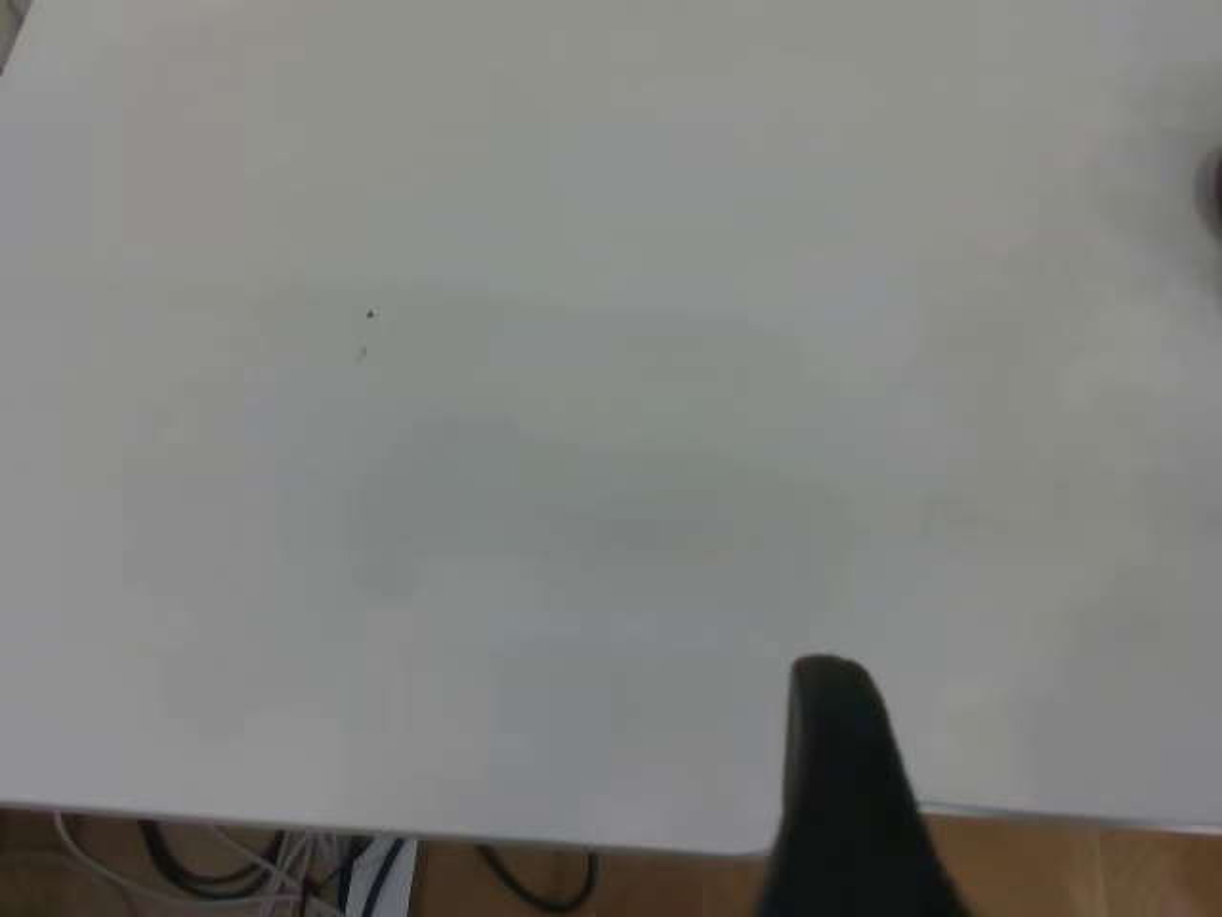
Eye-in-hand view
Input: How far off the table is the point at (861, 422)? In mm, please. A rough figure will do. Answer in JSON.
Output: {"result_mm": 0}
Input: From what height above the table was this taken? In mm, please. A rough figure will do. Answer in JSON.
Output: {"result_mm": 478}
